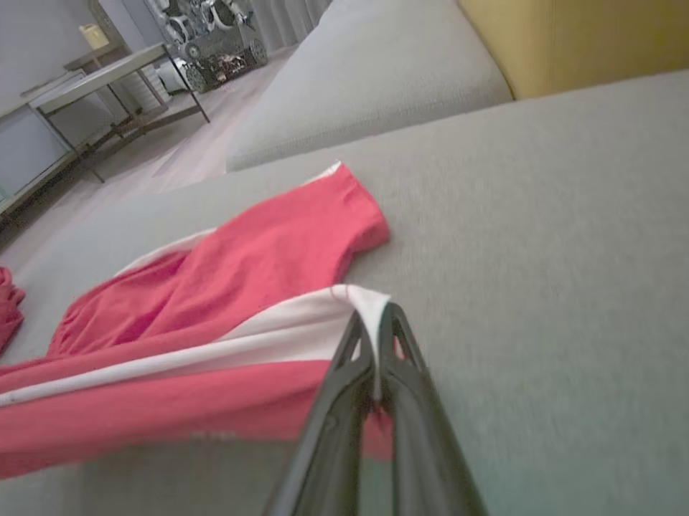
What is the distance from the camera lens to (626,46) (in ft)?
1.48

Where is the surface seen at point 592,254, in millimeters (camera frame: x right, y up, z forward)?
(158, 3, 212)

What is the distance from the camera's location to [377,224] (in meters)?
0.28

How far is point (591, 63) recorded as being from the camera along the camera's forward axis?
1.561ft

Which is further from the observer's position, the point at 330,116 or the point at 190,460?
the point at 330,116

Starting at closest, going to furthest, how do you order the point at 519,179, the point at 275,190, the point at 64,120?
the point at 519,179 → the point at 275,190 → the point at 64,120

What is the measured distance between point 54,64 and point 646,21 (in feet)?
11.58

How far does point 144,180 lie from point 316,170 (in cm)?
185.5

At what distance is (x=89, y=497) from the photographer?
0.23m

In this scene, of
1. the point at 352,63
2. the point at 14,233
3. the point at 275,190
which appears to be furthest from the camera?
the point at 14,233

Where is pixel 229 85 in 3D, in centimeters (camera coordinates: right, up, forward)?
(-92.5, 139.2, 304.0)

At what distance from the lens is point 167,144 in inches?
91.46

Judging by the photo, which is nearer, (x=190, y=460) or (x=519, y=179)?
(x=190, y=460)

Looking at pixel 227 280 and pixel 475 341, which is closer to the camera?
pixel 475 341

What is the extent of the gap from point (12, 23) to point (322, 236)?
3.44 meters

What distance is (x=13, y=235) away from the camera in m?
2.07

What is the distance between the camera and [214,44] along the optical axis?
3144 mm

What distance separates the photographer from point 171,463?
22.6 centimetres

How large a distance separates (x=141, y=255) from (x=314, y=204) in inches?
8.98

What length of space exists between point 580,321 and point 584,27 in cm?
47.1

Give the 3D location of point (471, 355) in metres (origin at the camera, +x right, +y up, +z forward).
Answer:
(0.074, -0.057, 0.197)

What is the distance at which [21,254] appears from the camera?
70.72 inches

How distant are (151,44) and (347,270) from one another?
14.056 feet
